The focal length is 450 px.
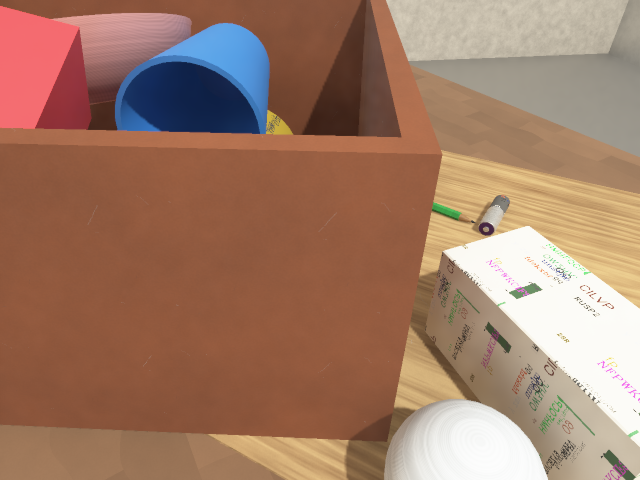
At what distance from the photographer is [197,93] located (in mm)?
332

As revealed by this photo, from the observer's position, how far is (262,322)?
186 millimetres

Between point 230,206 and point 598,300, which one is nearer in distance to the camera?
point 230,206

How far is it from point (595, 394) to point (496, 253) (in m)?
0.091

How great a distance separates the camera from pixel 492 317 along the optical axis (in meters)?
0.230

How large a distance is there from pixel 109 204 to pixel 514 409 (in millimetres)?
213

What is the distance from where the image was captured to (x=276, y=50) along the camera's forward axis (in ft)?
1.300

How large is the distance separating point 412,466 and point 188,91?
0.277m

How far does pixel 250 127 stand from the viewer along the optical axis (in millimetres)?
307

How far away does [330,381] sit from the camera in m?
0.209

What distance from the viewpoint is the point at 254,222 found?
0.506ft

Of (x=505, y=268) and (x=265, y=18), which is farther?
(x=265, y=18)

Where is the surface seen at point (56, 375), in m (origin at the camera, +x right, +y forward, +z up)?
(-0.126, 0.216, -0.065)

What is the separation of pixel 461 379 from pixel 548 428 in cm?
6.4

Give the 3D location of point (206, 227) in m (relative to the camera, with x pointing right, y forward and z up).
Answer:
(-0.039, 0.156, 0.004)

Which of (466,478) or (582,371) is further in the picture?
(582,371)

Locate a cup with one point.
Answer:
(200, 87)

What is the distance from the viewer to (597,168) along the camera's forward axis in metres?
0.481
